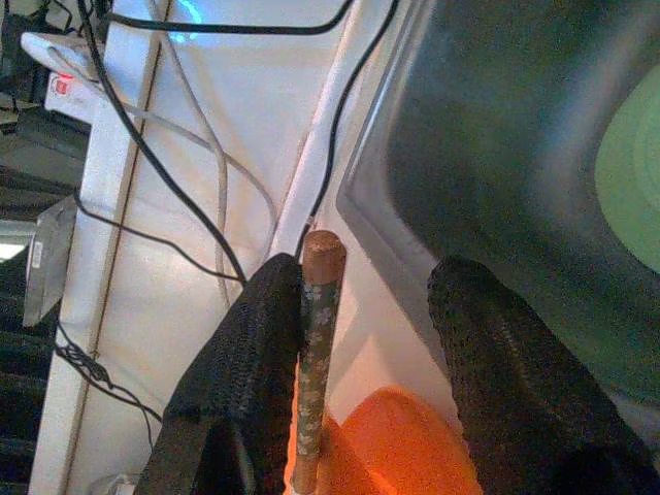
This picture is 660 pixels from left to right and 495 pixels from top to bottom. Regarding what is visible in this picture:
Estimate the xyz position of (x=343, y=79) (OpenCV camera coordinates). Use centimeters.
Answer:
(1.0, -17.0, 41.6)

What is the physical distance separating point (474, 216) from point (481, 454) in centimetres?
26.6

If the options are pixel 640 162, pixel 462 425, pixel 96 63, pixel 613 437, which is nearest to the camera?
pixel 613 437

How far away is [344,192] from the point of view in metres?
0.39

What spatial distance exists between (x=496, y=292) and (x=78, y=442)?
0.65m

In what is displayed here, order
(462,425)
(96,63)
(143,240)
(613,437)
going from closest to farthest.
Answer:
(613,437) → (462,425) → (96,63) → (143,240)

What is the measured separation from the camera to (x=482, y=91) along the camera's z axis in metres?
0.35

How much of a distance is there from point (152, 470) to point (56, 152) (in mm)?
539

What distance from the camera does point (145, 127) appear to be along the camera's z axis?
0.40 m

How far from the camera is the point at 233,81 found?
0.40 m

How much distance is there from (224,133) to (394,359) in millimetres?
290

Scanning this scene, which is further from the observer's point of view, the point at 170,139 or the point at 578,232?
the point at 170,139

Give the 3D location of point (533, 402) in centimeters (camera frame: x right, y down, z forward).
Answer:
(2.9, 2.2, 6.1)

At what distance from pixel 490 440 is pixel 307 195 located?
39.8 centimetres

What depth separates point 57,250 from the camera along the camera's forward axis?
1.305 feet

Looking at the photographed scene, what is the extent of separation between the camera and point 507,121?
0.36 m

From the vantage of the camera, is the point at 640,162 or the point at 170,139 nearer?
the point at 640,162

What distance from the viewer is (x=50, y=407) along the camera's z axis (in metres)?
0.50

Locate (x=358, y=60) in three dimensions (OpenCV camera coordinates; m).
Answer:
(0.024, -0.186, 0.406)

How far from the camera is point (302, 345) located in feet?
0.31

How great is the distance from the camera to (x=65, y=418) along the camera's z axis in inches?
20.15

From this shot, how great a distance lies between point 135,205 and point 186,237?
0.196 ft

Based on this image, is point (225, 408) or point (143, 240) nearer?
point (225, 408)
